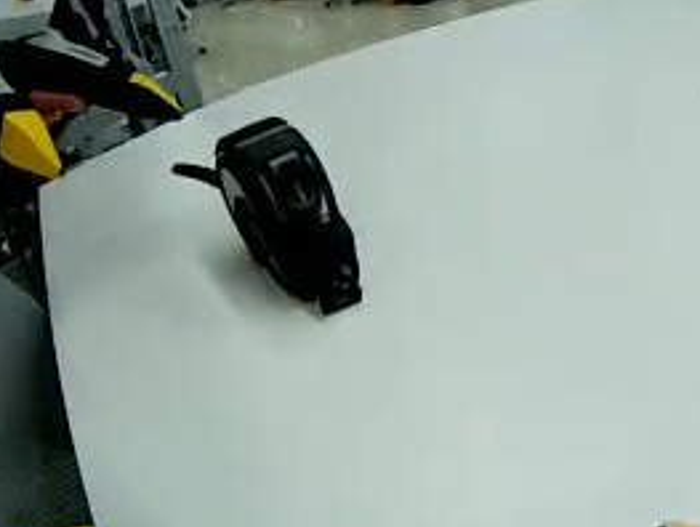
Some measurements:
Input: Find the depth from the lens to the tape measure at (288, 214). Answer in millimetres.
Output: I'd say 286 millimeters.
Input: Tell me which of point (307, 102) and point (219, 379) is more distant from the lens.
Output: Point (307, 102) sits farther back.
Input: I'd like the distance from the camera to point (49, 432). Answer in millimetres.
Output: Looks like 274 millimeters.
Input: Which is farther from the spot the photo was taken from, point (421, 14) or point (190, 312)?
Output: Point (421, 14) sits farther back.
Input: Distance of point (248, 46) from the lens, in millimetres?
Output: Close to 3982 millimeters.
